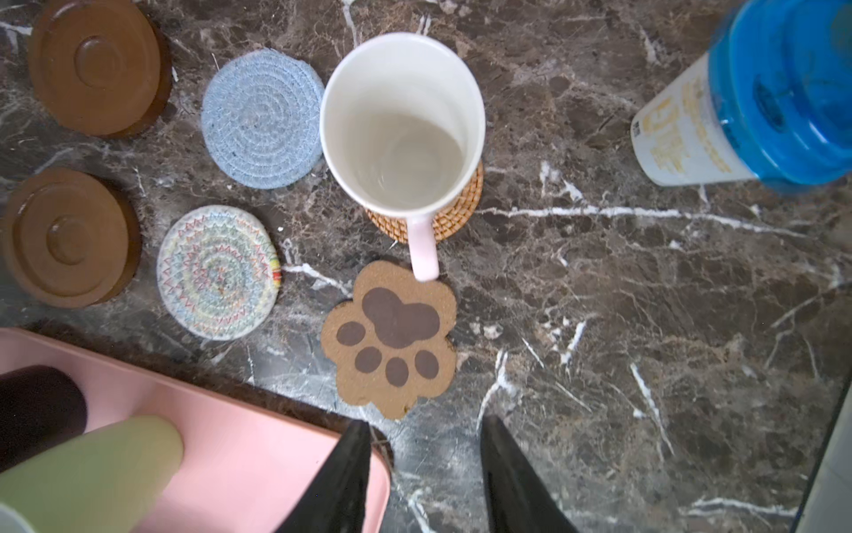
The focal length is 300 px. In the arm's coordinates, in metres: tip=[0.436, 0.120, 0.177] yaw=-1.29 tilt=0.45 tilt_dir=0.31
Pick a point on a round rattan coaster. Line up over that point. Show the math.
Round rattan coaster: at (461, 208)
Where the gripper would land: (429, 325)
Error right in the image ≈ 0.027 m
Error up in the image ≈ 0.092 m
Image right, in the arm's axes = (cos(yaw), sin(yaw)) = (cos(-1.29), sin(-1.29)) = (0.277, -0.961)
Image up, in the arm's axes = (-sin(yaw), cos(yaw)) = (0.961, 0.277)
Move = error right × image right + error up × image up = 0.027 × (0.277, -0.961) + 0.092 × (0.961, 0.277) = (0.096, 0.000) m
New position = tip + move = (0.436, 0.120) + (0.096, 0.000) = (0.532, 0.120) m
Distance to move = √(0.096² + 0.000²) = 0.096 m
Lined up before the move (within 0.02 m)? 0.096 ≥ 0.02, so no
